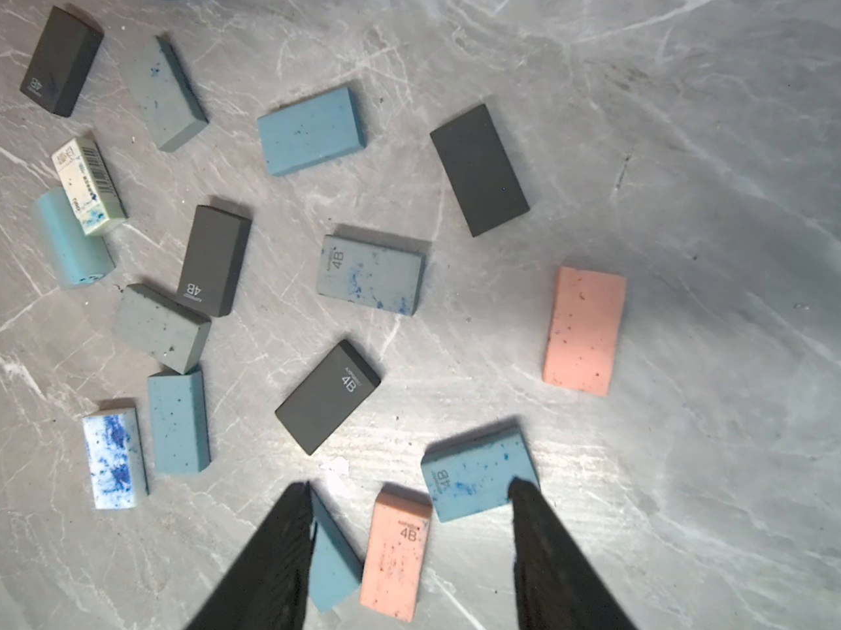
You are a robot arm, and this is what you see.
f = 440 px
Seen from the wrist camera, the pink eraser at (x=589, y=294) is offset from the fingertips by 7 cm to the right.
From the current fingertip position, the black eraser at (x=70, y=41) is reached by moving 17 cm to the left, 8 cm up and 17 cm forward.
The vertical component of the light blue eraser at (x=310, y=133)'s offset from the gripper axis, in the wrist image, is 5 cm up.
The remaining forward travel before the fingers are even with the pink eraser at (x=589, y=294) is 8 cm.
The side offset from the fingertips to the light blue eraser at (x=310, y=133) works out to 5 cm to the left.
The gripper's remaining advance to be level with the light blue eraser at (x=310, y=133) is 13 cm.
